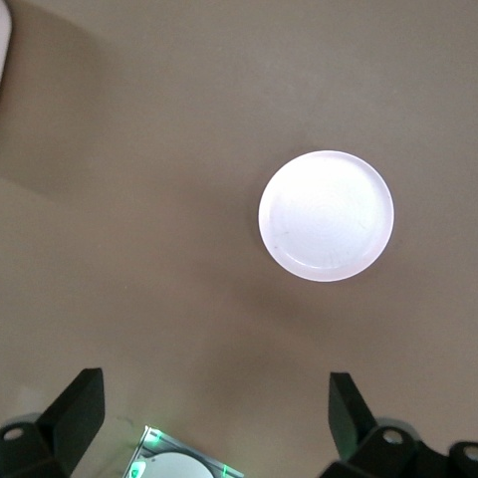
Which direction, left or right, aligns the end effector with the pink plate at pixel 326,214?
Hmm, right.
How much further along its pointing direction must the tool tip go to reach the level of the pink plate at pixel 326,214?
The pink plate at pixel 326,214: 0.392 metres.
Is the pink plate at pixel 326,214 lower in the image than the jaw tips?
No.
